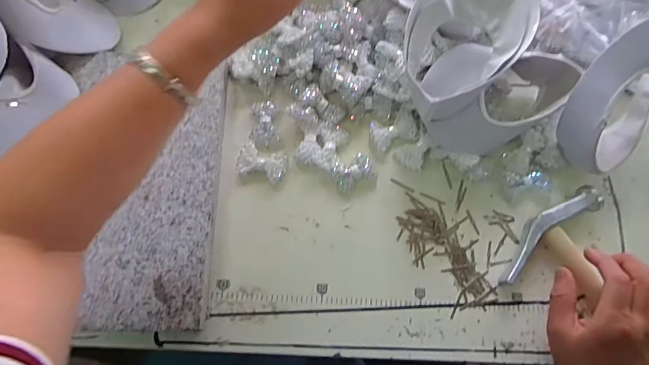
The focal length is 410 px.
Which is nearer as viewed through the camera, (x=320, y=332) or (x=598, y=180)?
(x=320, y=332)

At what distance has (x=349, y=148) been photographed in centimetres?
46.7

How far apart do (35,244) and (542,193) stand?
46.5cm

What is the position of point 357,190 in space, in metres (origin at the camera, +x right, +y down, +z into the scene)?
(0.037, 0.008, 0.453)

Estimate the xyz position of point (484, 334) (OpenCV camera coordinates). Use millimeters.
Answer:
(157, 150, 407)

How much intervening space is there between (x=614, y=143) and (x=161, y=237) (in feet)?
1.628

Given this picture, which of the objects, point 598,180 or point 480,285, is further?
point 598,180

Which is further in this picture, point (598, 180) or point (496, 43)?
point (598, 180)

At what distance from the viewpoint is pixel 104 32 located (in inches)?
19.25

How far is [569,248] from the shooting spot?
418 mm

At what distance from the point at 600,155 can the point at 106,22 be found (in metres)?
0.595

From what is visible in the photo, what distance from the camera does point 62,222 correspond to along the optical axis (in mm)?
279

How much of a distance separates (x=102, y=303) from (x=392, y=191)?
307mm

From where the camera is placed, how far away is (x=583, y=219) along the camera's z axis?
1.460 feet

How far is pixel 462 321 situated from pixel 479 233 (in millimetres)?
94

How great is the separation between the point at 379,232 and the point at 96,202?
267mm

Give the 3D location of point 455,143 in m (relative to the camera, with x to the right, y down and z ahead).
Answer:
(0.163, -0.048, 0.515)

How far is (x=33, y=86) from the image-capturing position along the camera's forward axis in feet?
1.382

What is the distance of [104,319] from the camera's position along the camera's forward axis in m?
0.376

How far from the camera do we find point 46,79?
1.403ft

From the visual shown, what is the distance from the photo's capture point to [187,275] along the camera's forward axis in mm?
393
